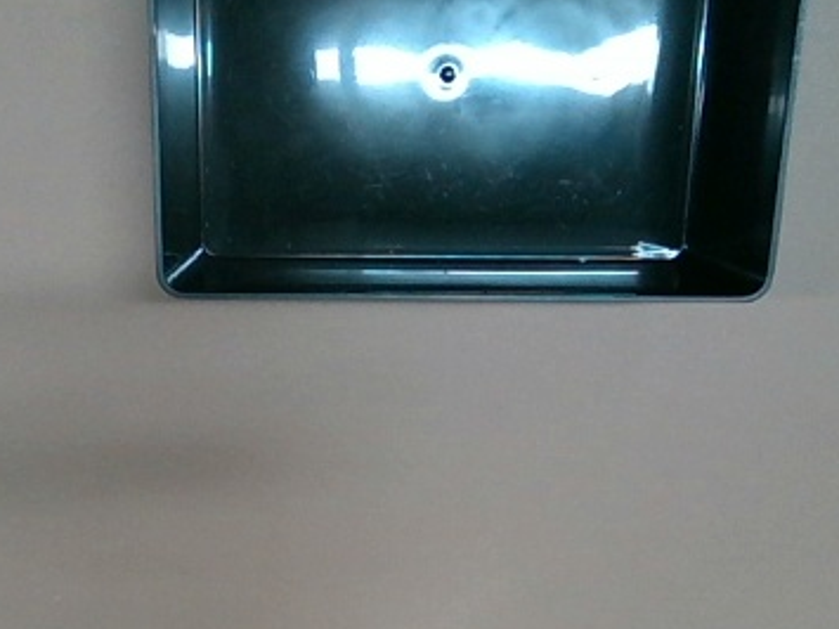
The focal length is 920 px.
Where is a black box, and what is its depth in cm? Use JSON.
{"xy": [457, 270], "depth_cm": 56.4}
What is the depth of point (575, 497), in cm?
60.7
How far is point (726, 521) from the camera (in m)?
0.606
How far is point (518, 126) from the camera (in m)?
0.551
